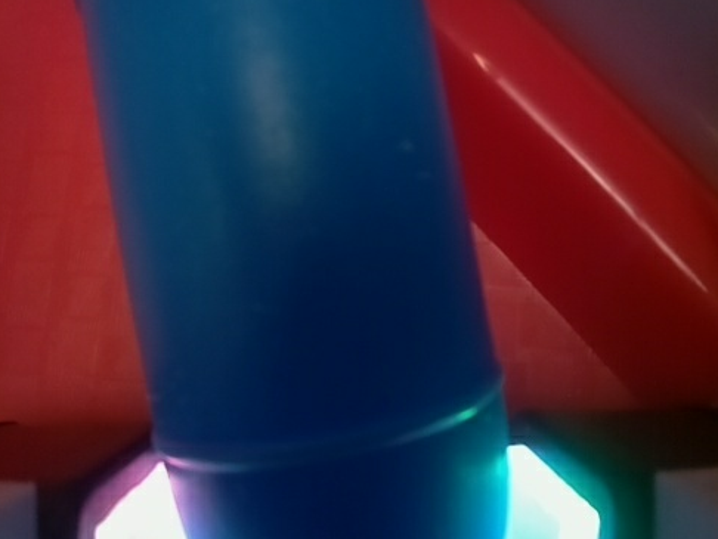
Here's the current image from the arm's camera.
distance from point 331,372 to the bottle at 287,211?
1.8 cm
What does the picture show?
A close-up of a smooth cylindrical blue object in front of red surfaces, with bright glowing areas at the bottom.
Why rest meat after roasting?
To help it keep its juices.
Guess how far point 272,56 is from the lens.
5.3 cm
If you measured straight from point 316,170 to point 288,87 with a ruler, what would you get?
1.0 cm
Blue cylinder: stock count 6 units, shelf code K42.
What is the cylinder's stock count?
The blue cylinder's stock count is 6 units.
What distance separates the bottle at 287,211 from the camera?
5.3 cm
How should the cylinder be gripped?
Gently, around its sides.
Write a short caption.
A blue cylinder stands out against a red background.
